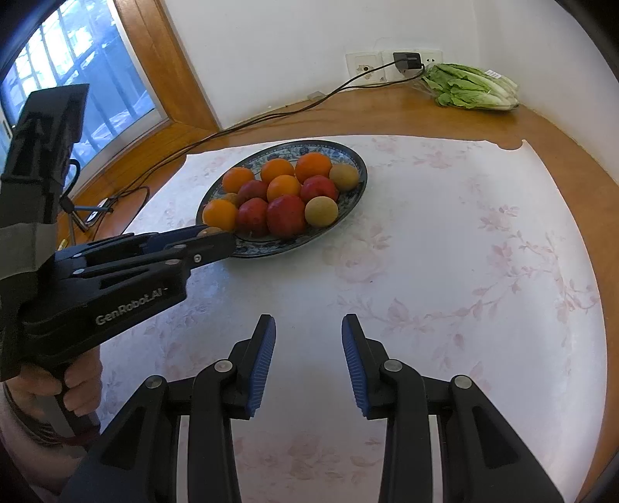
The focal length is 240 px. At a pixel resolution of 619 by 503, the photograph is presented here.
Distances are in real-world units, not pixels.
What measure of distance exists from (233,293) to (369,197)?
0.474ft

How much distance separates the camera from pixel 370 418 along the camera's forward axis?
6.8 centimetres

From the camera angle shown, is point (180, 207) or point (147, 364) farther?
point (180, 207)

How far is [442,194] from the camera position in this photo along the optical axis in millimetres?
188

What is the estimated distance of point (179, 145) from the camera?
46.5cm

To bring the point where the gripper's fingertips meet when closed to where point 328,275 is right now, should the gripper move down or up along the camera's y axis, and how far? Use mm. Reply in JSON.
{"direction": "up", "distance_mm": 26}

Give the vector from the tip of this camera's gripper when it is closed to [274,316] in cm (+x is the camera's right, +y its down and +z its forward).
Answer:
(-2.6, 0.2, 3.2)

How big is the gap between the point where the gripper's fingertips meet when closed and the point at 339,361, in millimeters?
29

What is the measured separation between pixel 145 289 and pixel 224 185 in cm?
17.7

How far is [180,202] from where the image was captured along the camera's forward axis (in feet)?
0.972

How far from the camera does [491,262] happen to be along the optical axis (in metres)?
0.137

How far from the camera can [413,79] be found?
338 millimetres

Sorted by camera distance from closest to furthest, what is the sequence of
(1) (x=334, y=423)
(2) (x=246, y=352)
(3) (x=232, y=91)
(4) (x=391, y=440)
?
1. (4) (x=391, y=440)
2. (2) (x=246, y=352)
3. (1) (x=334, y=423)
4. (3) (x=232, y=91)

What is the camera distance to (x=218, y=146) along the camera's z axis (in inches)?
16.68

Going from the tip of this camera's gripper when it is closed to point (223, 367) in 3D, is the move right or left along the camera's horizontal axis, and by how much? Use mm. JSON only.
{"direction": "left", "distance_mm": 32}

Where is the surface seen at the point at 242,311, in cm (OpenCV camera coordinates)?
(-5.1, 3.8, 16.9)

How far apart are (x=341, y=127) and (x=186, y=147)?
37.9 centimetres

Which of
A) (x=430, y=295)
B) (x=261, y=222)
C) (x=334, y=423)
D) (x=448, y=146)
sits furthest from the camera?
(x=448, y=146)

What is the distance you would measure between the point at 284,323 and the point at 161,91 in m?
0.561

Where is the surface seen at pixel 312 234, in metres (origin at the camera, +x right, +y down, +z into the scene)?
(0.001, -0.019, 0.178)

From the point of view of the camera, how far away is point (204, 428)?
4.8 cm

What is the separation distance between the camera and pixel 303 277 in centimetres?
17.5

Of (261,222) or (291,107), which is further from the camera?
(291,107)

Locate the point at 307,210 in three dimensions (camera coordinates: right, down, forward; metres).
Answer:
(-0.002, -0.037, 0.172)

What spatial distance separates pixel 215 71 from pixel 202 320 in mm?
515

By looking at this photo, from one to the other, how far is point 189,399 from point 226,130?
0.536 meters

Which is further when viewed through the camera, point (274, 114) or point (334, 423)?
point (274, 114)
